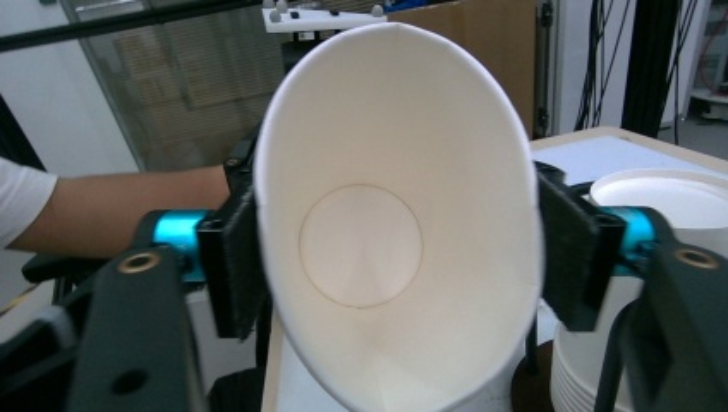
**Question:** From this vantage point, how far off is point (524, 64)? I need it in metres. A rough figure will do. Number only.
**Answer:** 1.9

**Question:** At what distance from the camera does point (200, 138) appear? I need it in metres. A rough figure will do. Number only.
**Answer:** 2.1

**Question:** Give me the depth of point (74, 151). I need it in metres. A rough figure will do. Number only.
**Answer:** 1.9

**Question:** How far apart are point (86, 117) and point (200, 138) in real space, point to point? I need it in metres. A rough figure will do. Number only.
**Answer:** 0.5

